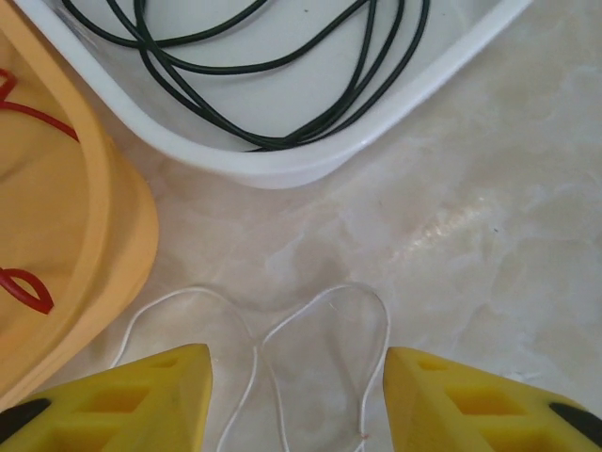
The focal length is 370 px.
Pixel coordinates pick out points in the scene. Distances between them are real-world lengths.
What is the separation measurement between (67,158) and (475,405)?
0.17m

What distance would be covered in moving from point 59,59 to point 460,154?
14.7 cm

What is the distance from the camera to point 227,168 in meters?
0.09

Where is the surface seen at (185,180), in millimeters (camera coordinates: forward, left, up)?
(159, 47, 21)

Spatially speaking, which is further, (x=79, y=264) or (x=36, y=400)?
(x=79, y=264)

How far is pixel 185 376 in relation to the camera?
0.249 feet

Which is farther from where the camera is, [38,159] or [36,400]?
[38,159]

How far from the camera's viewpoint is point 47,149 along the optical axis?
159mm

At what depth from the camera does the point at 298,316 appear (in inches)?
5.90

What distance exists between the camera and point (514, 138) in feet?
0.52

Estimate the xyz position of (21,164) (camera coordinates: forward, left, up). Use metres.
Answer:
(0.159, 0.119, 0.028)

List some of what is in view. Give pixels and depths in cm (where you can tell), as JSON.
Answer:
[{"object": "thin white cable", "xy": [388, 326]}, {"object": "worktop", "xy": [489, 245], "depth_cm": 15.1}, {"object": "orange bin", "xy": [103, 217], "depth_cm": 9.0}, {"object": "red cable", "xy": [42, 118]}, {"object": "white bin", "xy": [310, 168], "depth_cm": 9.2}]

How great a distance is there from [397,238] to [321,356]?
0.187 feet

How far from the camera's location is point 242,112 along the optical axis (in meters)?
0.16

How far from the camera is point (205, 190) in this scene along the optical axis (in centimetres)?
15.9

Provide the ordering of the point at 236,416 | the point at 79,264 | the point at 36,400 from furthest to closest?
the point at 236,416
the point at 79,264
the point at 36,400

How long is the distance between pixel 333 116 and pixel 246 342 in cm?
10.0

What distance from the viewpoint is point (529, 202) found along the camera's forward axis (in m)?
0.15
